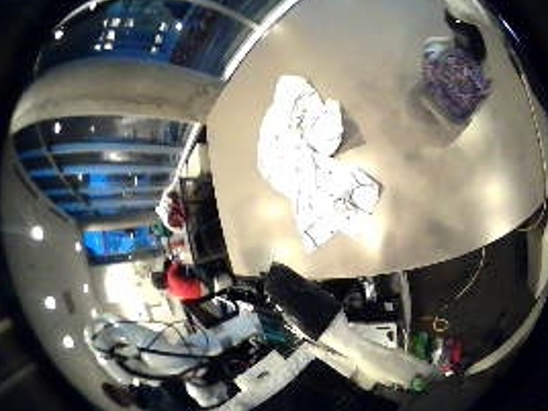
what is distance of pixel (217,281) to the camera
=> 198.2 centimetres
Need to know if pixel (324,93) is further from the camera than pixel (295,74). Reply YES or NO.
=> NO
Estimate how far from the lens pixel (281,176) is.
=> 38.4 centimetres
